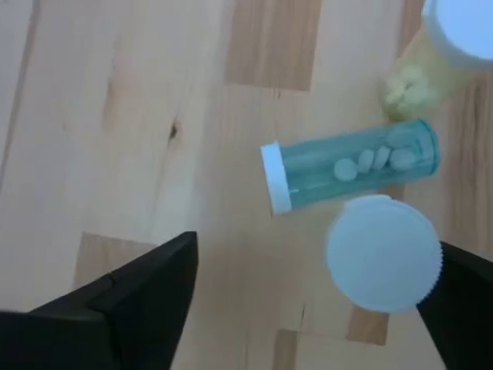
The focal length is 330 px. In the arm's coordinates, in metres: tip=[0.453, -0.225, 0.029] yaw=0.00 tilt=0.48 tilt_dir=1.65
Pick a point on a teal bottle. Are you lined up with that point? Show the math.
Teal bottle: at (353, 176)
Going straight down, the gripper lands at: (295, 243)
Error right in the image ≈ 0.022 m
Error up in the image ≈ 0.025 m
Image right, in the arm's axes = (cos(yaw), sin(yaw)) = (cos(0.00), sin(0.00)) = (1.000, 0.000)
Image up, in the arm's axes = (-sin(yaw), cos(yaw)) = (0.000, 1.000)
Move = error right * image right + error up * image up = 0.022 * (1.000, 0.000) + 0.025 * (0.000, 1.000) = (0.022, 0.025) m
Target = tip + move = (0.453, -0.225) + (0.022, 0.025) = (0.475, -0.200) m
Length of the move = sqrt(0.022^2 + 0.025^2) = 0.033 m
Lined up (within 0.02 m)? 0.033 >= 0.02, so no
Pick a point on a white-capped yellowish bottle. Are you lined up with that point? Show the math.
White-capped yellowish bottle: at (384, 255)
Going straight down, the gripper lands at: (295, 243)
Error right in the image ≈ 0.016 m
Error up in the image ≈ 0.000 m
Image right, in the arm's axes = (cos(yaw), sin(yaw)) = (cos(0.00), sin(0.00)) = (1.000, 0.000)
Image up, in the arm's axes = (-sin(yaw), cos(yaw)) = (0.000, 1.000)
Move = error right * image right + error up * image up = 0.016 * (1.000, 0.000) + 0.000 * (0.000, 1.000) = (0.016, 0.000) m
Target = tip + move = (0.453, -0.225) + (0.016, 0.000) = (0.469, -0.225) m
Length of the move = sqrt(0.016^2 + 0.000^2) = 0.016 m
Lined up (within 0.02 m)? 0.016 < 0.02, so yes
